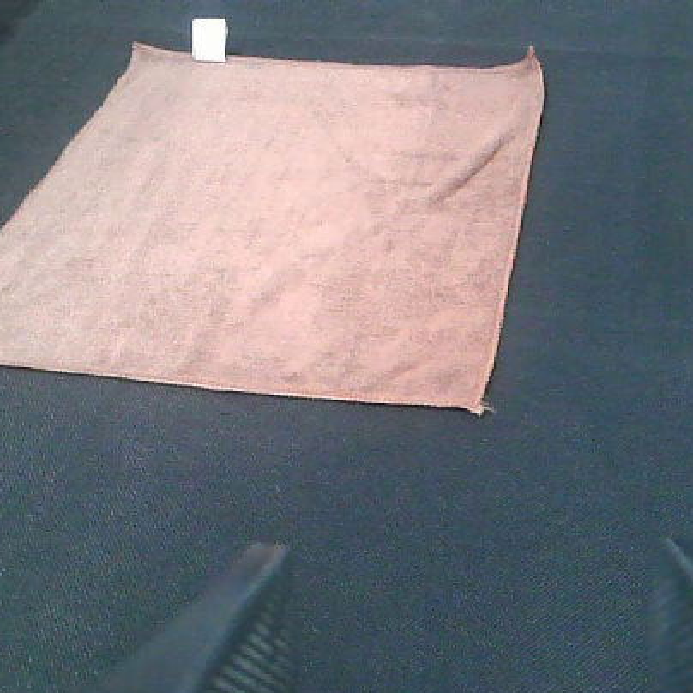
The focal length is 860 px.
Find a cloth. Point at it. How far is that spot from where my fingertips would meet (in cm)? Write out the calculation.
Where the fingertips would meet: pixel (468, 605), depth ≈ 12.0 cm
Cloth: pixel (270, 227), depth ≈ 55.0 cm
Ahead = object depth − fingertip depth = 55.0 − 12.0 = 43.0 cm
Right of the fingertips ≈ -12.6 cm
Down from the fingertips ≈ -13.0 cm
Distance = √(ahead² + right² + down²) = √(43.0² + (-12.6)² + (-13.0)²) = 46.7 cm
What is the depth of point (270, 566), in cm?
10.8
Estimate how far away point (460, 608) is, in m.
0.379
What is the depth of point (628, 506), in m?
0.408
